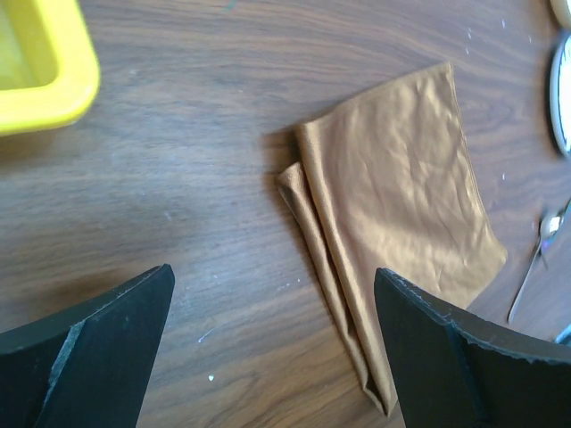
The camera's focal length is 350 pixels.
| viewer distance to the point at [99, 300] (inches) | 4.0 |
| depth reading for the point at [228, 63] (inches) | 8.5 |
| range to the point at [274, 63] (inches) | 9.3 |
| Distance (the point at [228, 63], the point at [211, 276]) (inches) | 5.2 |
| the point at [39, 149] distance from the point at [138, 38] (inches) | 3.0 |
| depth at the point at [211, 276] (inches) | 8.4 |
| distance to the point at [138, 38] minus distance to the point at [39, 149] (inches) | 1.0 |
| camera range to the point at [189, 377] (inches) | 8.1 |
